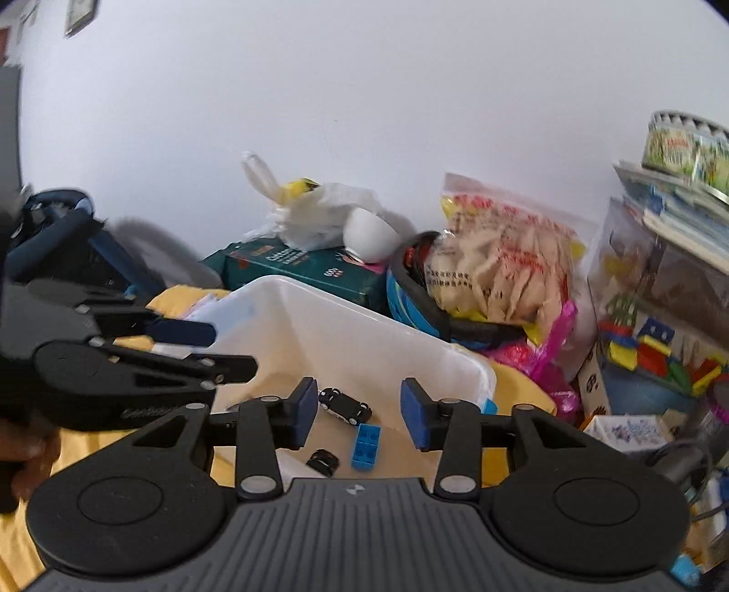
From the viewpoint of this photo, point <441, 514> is 2 inches away.
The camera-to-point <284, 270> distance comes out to 20 inches.
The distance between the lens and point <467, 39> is 16 inches.
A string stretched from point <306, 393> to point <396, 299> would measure 15 inches.
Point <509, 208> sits 19 inches from the camera.
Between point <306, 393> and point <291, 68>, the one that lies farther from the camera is point <291, 68>.
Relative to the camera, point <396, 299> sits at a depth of 19 inches.
